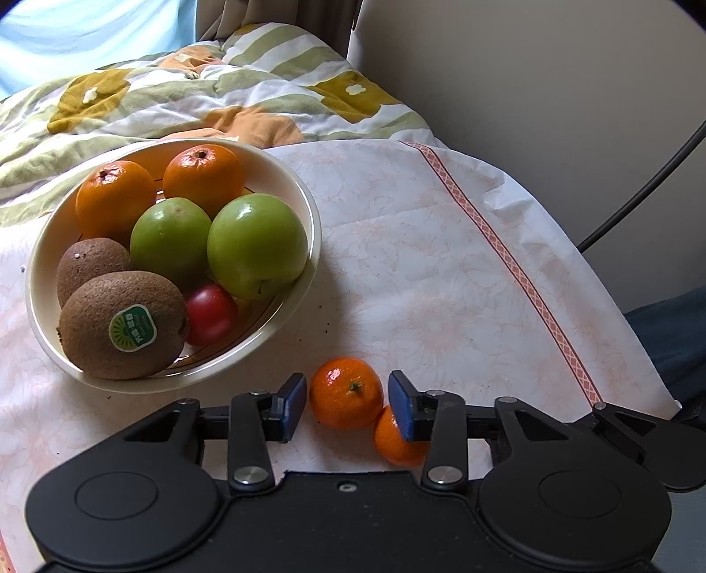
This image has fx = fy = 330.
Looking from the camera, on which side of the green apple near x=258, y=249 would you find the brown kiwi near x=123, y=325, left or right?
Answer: Left.
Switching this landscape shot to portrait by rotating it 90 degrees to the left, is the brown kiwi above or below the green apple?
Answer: Below.
